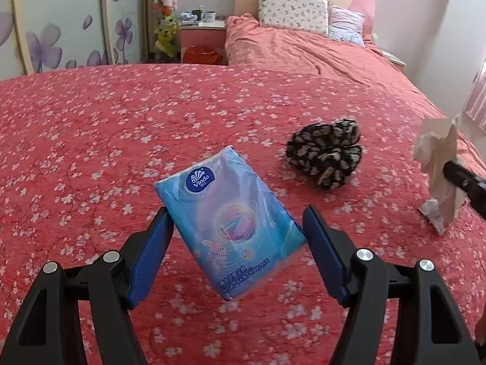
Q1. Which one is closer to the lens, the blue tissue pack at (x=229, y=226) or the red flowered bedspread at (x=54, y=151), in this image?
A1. blue tissue pack

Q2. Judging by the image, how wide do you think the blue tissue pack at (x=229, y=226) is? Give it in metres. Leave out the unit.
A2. 0.050

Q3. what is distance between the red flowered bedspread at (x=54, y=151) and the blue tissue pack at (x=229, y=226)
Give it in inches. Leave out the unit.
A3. 9.4

